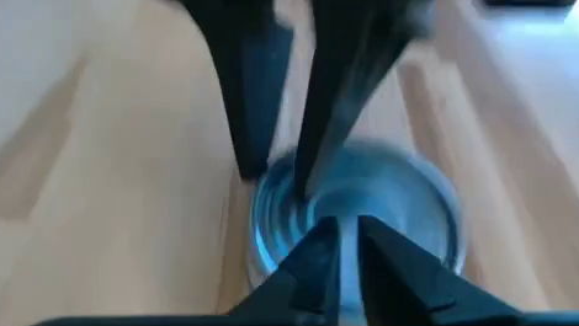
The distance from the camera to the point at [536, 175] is 20.5 cm.
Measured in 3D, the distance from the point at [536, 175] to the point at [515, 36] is 13.8 cm.
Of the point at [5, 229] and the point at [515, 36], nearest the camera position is the point at [5, 229].
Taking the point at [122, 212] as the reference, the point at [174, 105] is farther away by 4.3 cm.
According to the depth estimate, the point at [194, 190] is 18.6 cm from the camera.
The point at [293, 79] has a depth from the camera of 24.1 cm.
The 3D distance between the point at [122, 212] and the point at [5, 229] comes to 4.4 cm.
